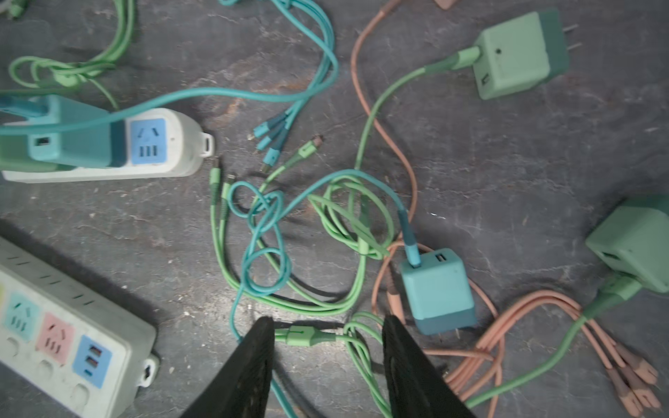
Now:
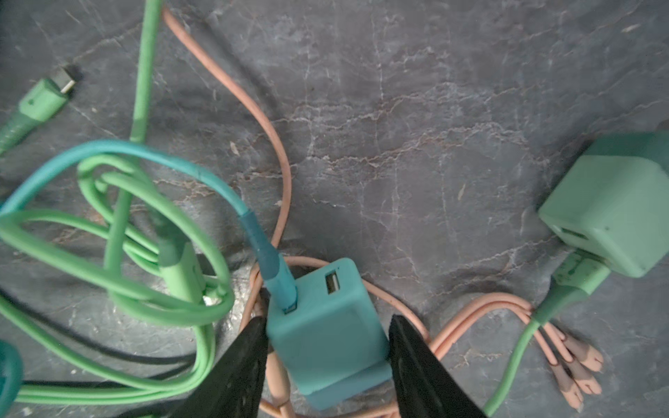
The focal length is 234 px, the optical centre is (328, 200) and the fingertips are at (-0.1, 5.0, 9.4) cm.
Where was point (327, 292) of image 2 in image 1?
[438, 261]
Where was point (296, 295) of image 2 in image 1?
[420, 260]
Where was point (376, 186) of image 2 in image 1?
[466, 209]
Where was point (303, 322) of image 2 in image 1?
[424, 274]
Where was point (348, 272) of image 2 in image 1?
[450, 254]
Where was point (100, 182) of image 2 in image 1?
[338, 186]
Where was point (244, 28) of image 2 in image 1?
[402, 122]
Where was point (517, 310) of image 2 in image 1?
[569, 309]
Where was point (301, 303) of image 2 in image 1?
[423, 264]
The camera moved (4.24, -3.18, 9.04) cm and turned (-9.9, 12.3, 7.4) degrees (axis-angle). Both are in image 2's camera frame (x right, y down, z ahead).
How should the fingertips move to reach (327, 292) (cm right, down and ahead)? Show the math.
Same point in image 1: (438, 261)
Lens distortion: small
With the camera's turn undone = (438, 261) rotated by (9.9, -12.3, -7.4) degrees = (383, 206)
Parallax in y = 206 - 292 = -86 px
Pixels from centre = 206 - 200 = 6 px
Depth = (focal length * move down - pixels from centre * move ahead) / parallax = (234 * (-3.18) - 6 * 9.04) / (-86) = (-744.12 - 54.24) / (-86) = -798.36 / (-86) = 9.3 cm
Right of the camera: about -0.1 cm
Down from the camera: about 3.4 cm
From the fingertips = (right, down, depth) - fingertips = (-0.1, 3.4, 9.3) - (-0.1, 5.0, 9.4) = (0.0, -1.6, -0.1) cm
Would the fingertips close on that exact spot? maybe
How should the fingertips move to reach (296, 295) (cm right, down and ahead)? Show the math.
Same point in image 1: (420, 260)
Lens distortion: small
With the camera's turn undone = (420, 260) rotated by (9.9, -12.3, -7.4) degrees = (368, 208)
Parallax in y = 208 - 295 = -87 px
Pixels from centre = 208 - 200 = 8 px
Depth = (focal length * move down - pixels from centre * move ahead) / parallax = (234 * (-3.18) - 8 * 9.04) / (-87) = (-744.12 - 72.32) / (-87) = -816.44 / (-87) = 9.4 cm
Right of the camera: about -1.3 cm
Down from the camera: about 3.6 cm
From the fingertips = (right, down, depth) - fingertips = (-1.3, 3.6, 9.4) - (-0.1, 5.0, 9.4) = (-1.2, -1.4, 0.0) cm
Would the fingertips close on that exact spot? maybe
